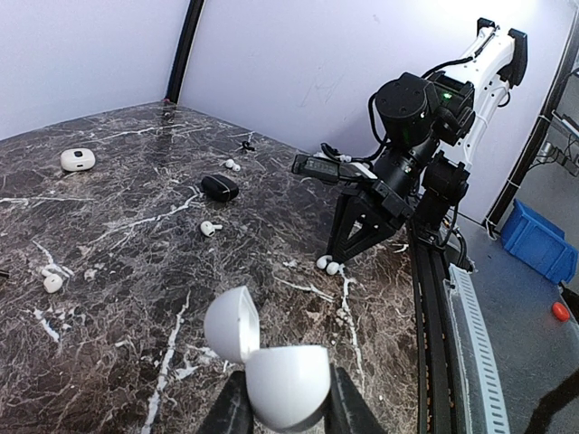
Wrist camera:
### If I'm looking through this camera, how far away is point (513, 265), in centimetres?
59.4 cm

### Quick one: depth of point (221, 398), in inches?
2.9 in

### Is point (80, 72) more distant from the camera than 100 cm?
no

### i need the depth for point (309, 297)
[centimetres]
32.7 cm

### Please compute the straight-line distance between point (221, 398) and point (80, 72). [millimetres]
711 mm

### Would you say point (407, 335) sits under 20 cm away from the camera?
no

